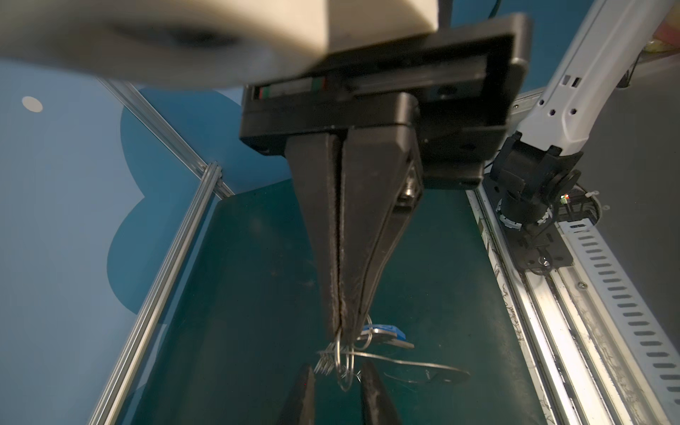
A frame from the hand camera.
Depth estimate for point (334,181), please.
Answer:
0.089 m
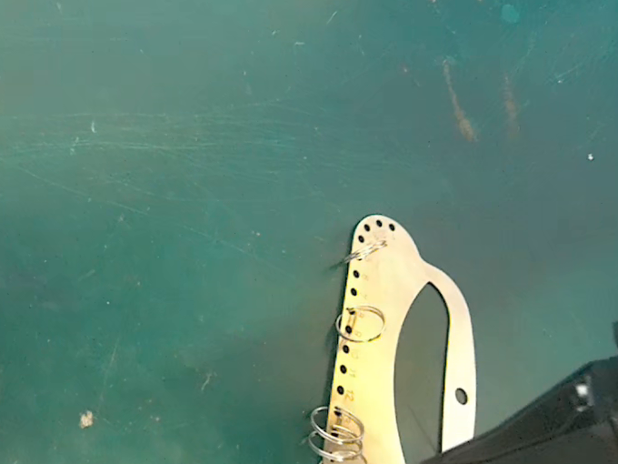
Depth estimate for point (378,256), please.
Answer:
0.348 m
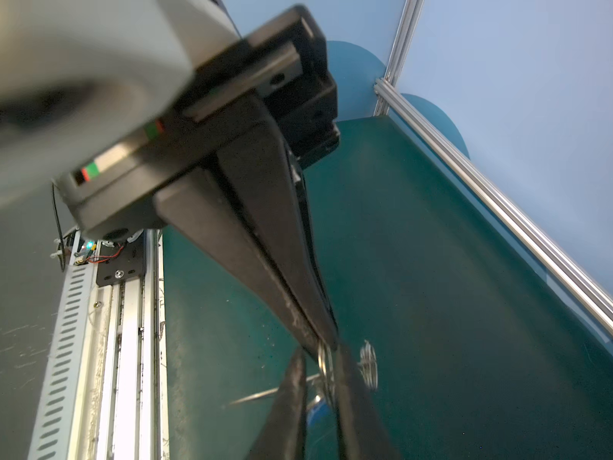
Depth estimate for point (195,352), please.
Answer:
0.412 m
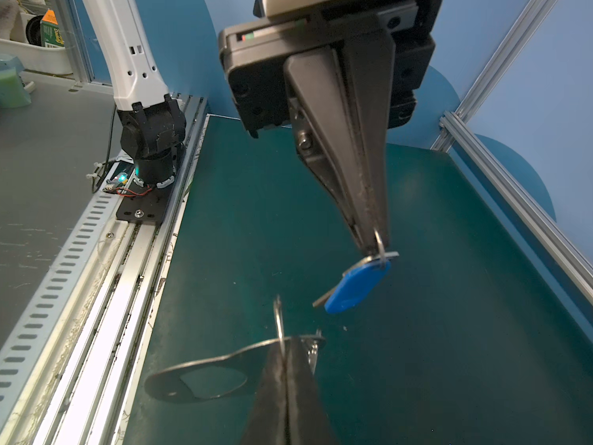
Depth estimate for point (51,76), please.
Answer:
0.585 m
